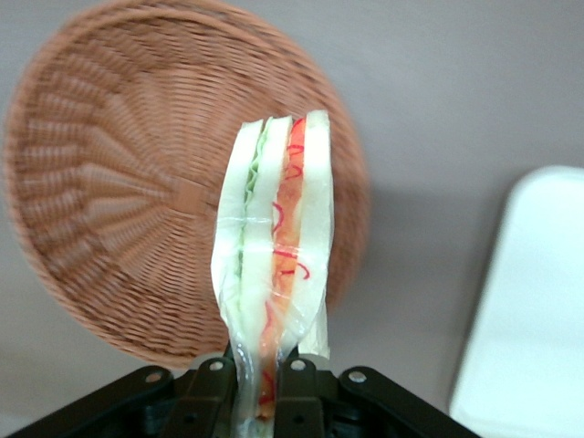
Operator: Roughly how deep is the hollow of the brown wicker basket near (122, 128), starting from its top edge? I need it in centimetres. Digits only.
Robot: 5
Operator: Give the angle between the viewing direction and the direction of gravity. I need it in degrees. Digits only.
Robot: 15
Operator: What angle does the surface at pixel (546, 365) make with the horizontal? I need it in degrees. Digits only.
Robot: 0
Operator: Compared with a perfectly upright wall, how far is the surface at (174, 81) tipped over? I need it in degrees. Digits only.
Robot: 84
